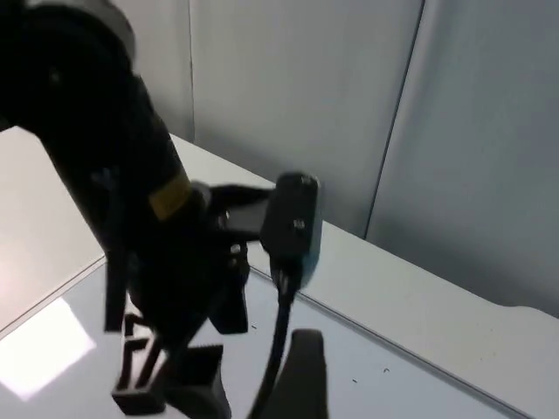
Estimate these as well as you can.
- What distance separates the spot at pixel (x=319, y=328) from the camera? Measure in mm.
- 676 millimeters.
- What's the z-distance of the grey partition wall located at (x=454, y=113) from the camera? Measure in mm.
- 690 millimeters.
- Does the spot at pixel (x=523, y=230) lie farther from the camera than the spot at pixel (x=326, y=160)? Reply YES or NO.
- NO.
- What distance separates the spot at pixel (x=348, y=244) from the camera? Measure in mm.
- 811 millimeters.
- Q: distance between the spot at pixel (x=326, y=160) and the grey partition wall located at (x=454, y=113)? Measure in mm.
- 231 millimeters.
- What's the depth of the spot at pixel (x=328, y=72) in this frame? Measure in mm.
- 769 millimeters.
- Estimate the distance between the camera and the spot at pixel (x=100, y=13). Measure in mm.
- 203 millimeters.
